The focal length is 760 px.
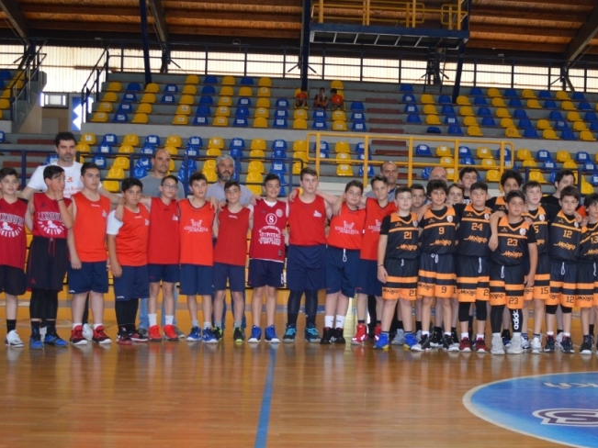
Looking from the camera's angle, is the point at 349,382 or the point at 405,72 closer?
the point at 349,382

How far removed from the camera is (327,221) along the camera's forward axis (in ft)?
30.5

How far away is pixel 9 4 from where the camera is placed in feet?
71.5

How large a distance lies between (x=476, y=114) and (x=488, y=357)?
15147mm

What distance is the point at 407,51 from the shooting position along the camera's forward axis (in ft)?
79.1

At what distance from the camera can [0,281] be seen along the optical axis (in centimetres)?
742

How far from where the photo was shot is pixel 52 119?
2372cm

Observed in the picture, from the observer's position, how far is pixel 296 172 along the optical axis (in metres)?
15.4

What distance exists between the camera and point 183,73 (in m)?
23.8

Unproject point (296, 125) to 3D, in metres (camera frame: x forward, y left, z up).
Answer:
(19.92, 0.07, 2.59)

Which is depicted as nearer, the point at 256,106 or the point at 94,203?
the point at 94,203

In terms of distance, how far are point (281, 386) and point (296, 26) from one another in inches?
736

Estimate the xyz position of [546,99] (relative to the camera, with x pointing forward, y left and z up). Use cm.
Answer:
(2285, -747, 376)

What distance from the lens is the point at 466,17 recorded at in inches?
814

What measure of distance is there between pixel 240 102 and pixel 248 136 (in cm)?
190

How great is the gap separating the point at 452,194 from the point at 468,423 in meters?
3.83

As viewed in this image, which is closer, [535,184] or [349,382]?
[349,382]

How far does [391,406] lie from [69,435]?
213 centimetres

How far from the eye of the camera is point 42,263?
7475 millimetres

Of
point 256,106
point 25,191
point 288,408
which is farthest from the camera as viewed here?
point 256,106

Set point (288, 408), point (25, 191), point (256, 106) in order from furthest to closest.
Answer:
point (256, 106) > point (25, 191) > point (288, 408)

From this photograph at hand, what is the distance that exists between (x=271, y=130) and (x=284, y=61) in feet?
12.9

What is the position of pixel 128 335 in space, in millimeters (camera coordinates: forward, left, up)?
(7866, 1757, -1148)
